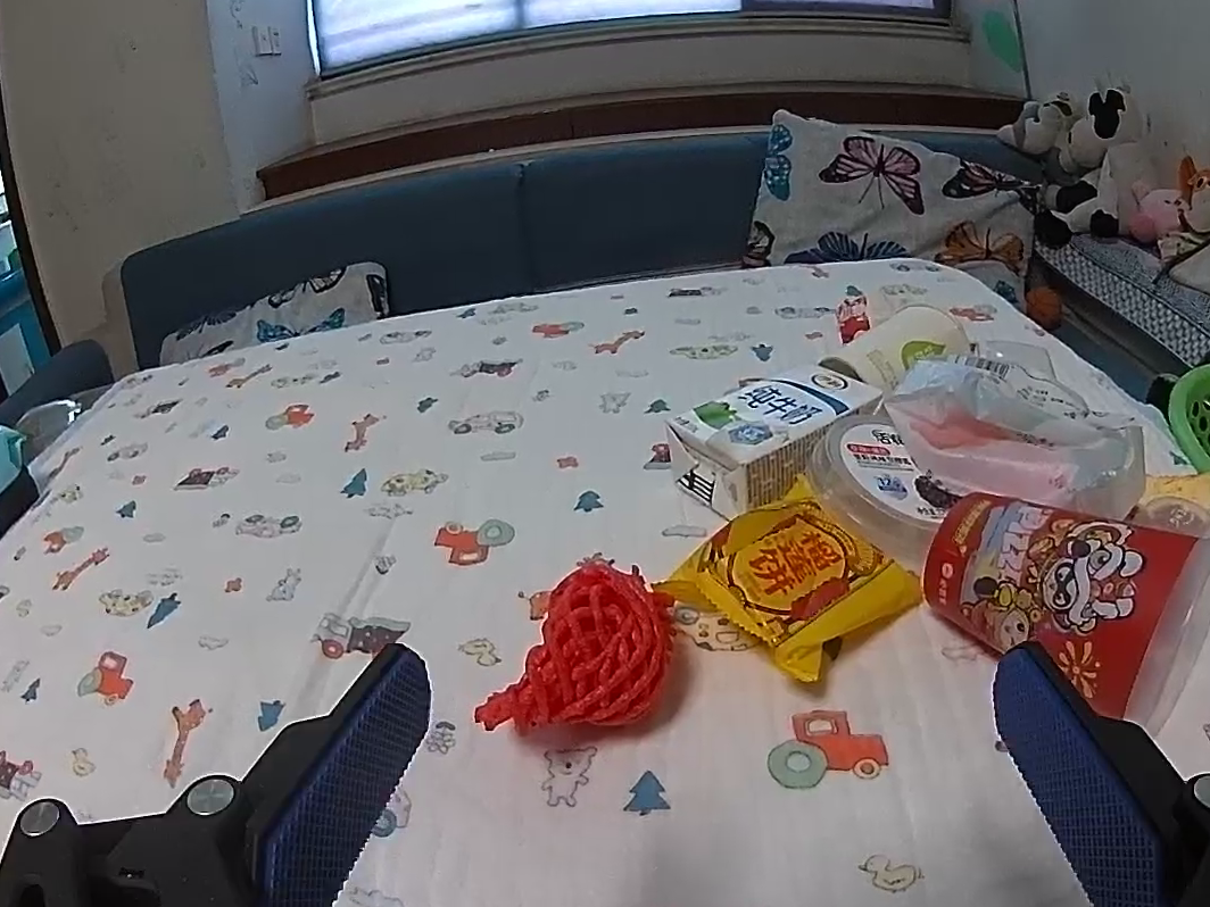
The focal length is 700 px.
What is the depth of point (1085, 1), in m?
1.224
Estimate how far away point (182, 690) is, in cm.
26.3
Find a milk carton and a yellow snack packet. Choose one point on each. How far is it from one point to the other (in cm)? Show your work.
Milk carton: at (748, 441), depth ≈ 34.3 cm
Yellow snack packet: at (779, 570), depth ≈ 27.2 cm
Offset in the image plane ≈ 5.2 cm
Depth offset = 34.3 - 27.2 = 7.1 cm
Distance = sqrt(offset in the image plane^2 + depth offset^2) = sqrt(5.2^2 + 7.1^2) = 8.8 cm
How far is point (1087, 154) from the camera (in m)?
1.224
